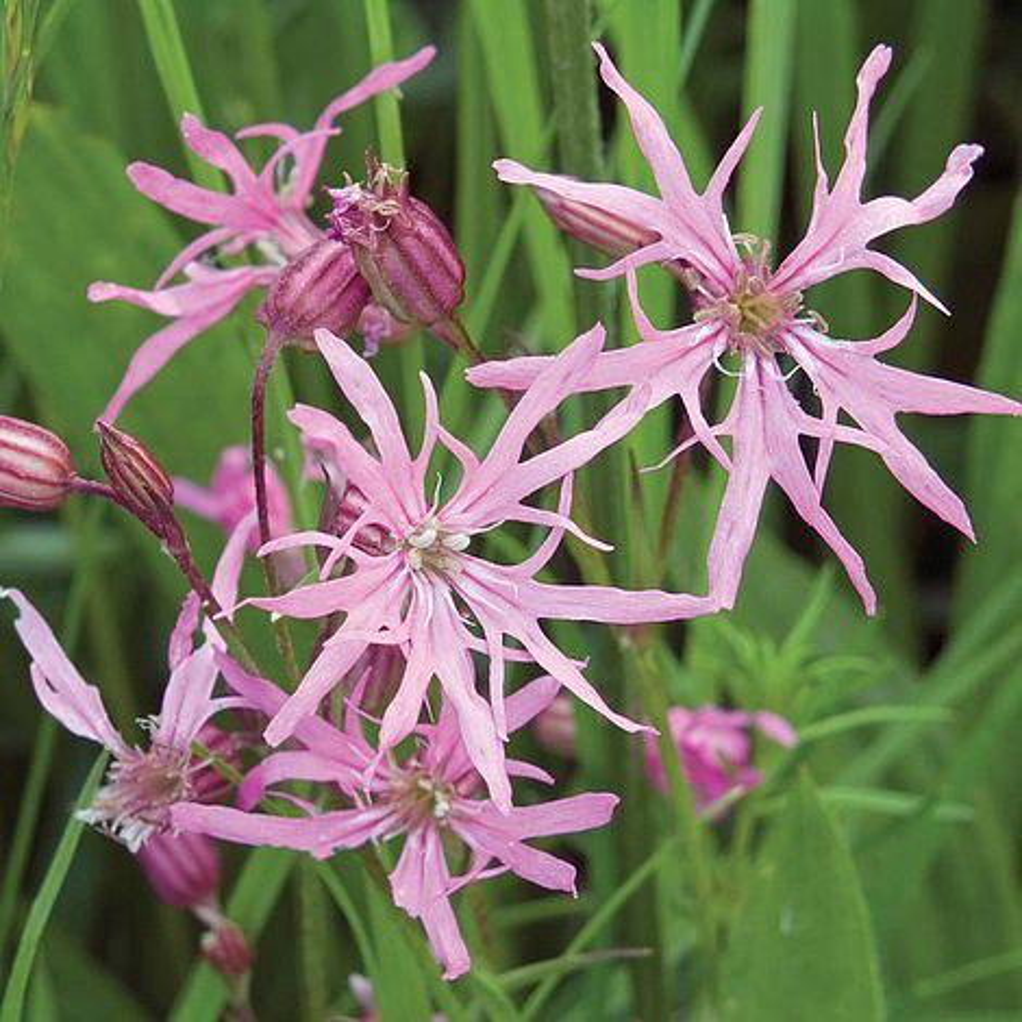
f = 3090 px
Q1. Depth of the pink flower located at (442, 566) from the viewer?
A1. About 20.5 centimeters

Q2. Quick one: the spot at (390, 566) nearer the lens than the spot at (164, 418)? Return a boolean.
A2. True

Q3. how far away is the seed pod located at (399, 246) from the camera in this shot
A3. About 20.6 centimeters

Q4. Depth of the flower center located at (749, 301) from the viewer?
A4. About 21.3 centimeters

Q5. From where this photo was taken, how far away is the flower stem located at (262, 492)?
A5. About 20.4 centimeters

Q6. What distance separates the spot at (405, 499) from the camera?
A6. About 20.4 centimeters

Q7. what is distance of the spot at (738, 327) to the camera
A7. About 21.1 centimeters

